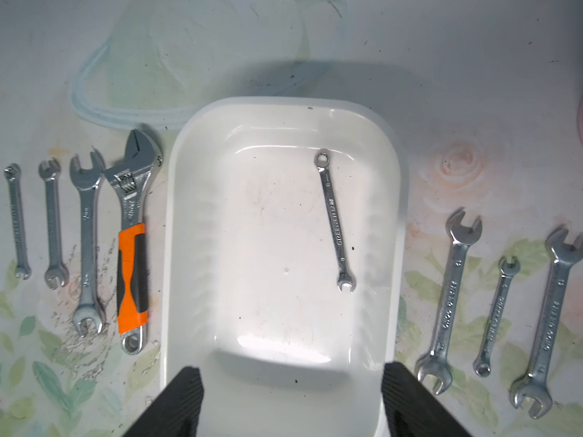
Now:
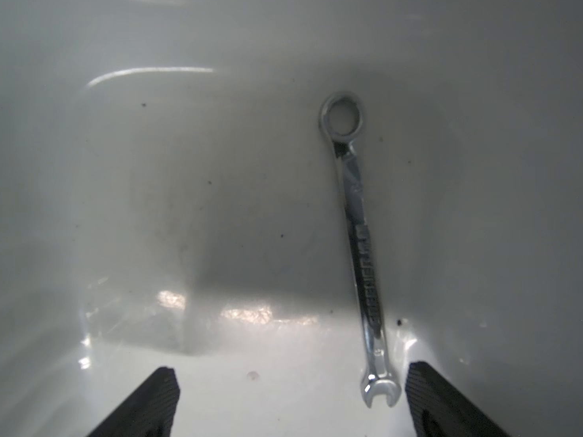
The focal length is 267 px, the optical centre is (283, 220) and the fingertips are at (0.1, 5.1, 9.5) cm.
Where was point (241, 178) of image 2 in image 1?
[286, 181]
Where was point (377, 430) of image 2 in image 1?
[346, 309]
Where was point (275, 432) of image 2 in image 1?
[295, 303]
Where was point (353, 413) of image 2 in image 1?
[333, 296]
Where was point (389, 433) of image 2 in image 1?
[353, 311]
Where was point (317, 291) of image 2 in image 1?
[315, 230]
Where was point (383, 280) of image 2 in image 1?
[343, 226]
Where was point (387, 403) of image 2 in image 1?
[349, 289]
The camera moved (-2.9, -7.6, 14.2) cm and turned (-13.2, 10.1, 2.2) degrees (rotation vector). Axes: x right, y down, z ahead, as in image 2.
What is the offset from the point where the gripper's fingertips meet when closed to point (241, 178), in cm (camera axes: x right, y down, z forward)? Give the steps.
Same point in image 1: (286, 181)
Lens distortion: small, but non-square pixels can throw off triangulation
Estimated depth: about 9.1 cm
Right of the camera = (x - centre x) * depth / focal length = (241 - 283) * 9.1 / 267 = -1.4 cm
Down from the camera = (y - centre y) * depth / focal length = (178 - 220) * 9.1 / 267 = -1.4 cm
From the fingertips = (right, down, depth) - fingertips = (-1.4, -1.4, 9.1) - (0.1, 5.1, 9.5) = (-1.5, -6.5, -0.4) cm
Between the fingers? no
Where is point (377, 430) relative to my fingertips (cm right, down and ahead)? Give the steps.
Same point in image 1: (346, 309)
Lens distortion: small
Corrected for the turn = (346, 309) rotated by (13.2, -10.1, -2.2) degrees = (298, 242)
Parallax in y = 242 - 430 = -188 px
Pixels from centre = 242 - 220 = 22 px
Depth = (focal length * move down - pixels from centre * move ahead) / parallax = (267 * (-7.6) - 22 * 14.2) / (-188) = (-2029.2 - 312.4) / (-188) = -2341.6 / (-188) = 12.5 cm
Right of the camera: about 4.4 cm
Down from the camera: about 9.2 cm
From the fingertips = (right, down, depth) - fingertips = (4.4, 9.2, 12.5) - (0.1, 5.1, 9.5) = (4.3, 4.1, 3.0) cm
Between the fingers? no
